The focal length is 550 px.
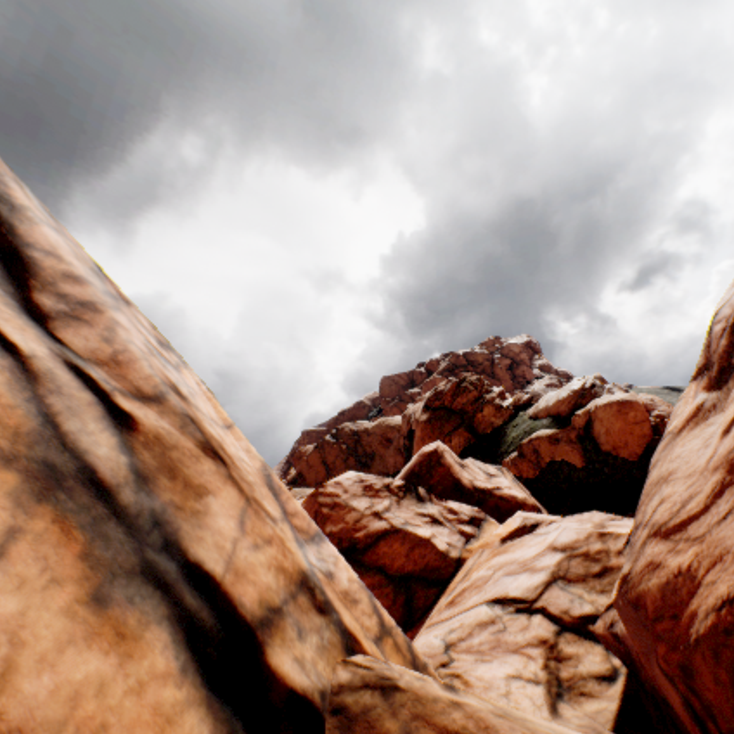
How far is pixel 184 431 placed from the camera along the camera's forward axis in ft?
24.0

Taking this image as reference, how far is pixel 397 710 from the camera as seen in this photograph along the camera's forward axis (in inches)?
237

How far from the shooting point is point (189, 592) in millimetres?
5483

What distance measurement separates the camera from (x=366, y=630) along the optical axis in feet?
27.8

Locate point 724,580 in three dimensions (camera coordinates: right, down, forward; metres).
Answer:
(3.73, 2.24, 5.29)

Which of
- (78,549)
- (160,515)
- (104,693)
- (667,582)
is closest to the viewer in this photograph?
(104,693)

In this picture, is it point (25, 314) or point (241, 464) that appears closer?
point (25, 314)

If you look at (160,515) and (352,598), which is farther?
(352,598)

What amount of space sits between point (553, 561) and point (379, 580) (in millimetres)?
8065

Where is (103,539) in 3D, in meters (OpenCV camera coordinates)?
(-2.19, 1.47, 5.03)

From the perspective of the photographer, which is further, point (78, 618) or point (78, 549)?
point (78, 549)

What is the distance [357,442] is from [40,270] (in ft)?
244

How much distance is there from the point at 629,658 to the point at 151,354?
840 centimetres

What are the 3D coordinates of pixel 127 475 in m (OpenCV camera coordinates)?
(-2.30, 1.07, 5.80)

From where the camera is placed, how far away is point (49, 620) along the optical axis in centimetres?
417

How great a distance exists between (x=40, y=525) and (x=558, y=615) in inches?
383

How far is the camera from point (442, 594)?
1748 centimetres

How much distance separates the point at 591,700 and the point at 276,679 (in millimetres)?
6102

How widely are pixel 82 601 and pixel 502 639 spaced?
28.6 ft

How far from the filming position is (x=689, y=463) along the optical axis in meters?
7.85

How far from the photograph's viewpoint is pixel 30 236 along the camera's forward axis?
7451 mm

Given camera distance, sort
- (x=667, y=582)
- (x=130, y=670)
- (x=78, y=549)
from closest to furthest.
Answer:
(x=130, y=670)
(x=78, y=549)
(x=667, y=582)

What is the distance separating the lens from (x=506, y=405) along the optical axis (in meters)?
63.1
